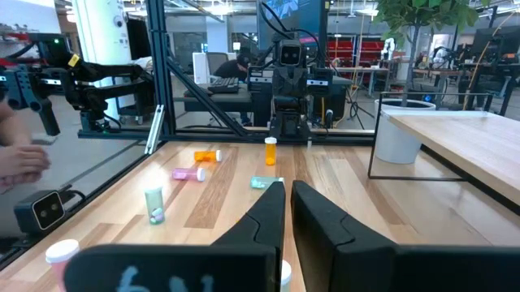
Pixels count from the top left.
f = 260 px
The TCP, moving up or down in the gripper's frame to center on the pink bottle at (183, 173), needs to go 17 cm down.
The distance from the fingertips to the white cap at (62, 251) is 30 cm.
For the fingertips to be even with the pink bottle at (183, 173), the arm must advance 36 cm.
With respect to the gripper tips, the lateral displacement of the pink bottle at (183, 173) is 17 cm to the left.
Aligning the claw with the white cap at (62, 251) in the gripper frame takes 23 cm to the left and 15 cm down.
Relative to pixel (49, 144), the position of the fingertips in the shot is lower.
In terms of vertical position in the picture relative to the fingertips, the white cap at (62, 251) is further down.
